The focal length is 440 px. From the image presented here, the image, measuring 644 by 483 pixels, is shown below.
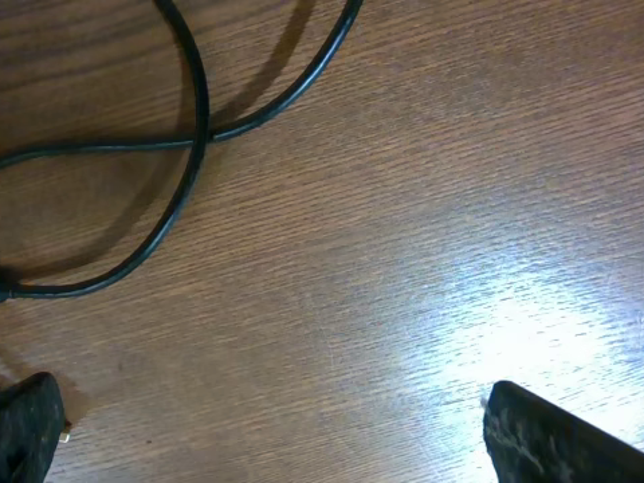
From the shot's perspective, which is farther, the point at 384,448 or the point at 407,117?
the point at 384,448

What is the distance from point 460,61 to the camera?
19.7 centimetres

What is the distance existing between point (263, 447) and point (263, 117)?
0.158m

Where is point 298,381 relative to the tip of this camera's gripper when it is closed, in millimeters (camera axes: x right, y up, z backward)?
(-1, -33, -115)

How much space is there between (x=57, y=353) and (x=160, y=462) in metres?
0.074

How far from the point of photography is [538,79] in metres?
0.202

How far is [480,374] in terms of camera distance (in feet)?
0.719

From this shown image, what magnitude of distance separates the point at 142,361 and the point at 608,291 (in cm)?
22.4

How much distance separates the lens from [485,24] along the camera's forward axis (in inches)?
7.73

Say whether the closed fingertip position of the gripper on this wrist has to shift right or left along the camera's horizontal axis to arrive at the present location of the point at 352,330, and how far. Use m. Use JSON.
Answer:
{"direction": "right", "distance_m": 0.024}

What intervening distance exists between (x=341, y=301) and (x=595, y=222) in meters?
0.123

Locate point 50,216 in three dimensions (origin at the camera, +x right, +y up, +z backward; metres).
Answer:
(-0.123, 0.011, -0.185)

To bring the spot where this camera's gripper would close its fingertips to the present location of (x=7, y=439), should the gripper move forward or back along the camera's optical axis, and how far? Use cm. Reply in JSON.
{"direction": "back", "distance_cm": 2.4}

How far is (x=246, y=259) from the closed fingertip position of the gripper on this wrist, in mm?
110

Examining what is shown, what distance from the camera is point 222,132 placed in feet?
0.616

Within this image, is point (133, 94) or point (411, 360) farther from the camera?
point (411, 360)

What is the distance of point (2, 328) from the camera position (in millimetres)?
190

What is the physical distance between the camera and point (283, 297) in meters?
0.203

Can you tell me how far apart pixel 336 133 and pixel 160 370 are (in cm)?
13.8

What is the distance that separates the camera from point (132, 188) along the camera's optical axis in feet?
0.617

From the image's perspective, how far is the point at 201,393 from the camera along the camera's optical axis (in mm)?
205

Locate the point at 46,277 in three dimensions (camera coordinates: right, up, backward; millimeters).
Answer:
(-128, -17, -189)

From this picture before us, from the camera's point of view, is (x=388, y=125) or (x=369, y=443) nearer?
(x=388, y=125)

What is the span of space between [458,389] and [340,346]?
62mm

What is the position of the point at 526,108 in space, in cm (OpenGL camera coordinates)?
(9.1, 6.0, -20.4)
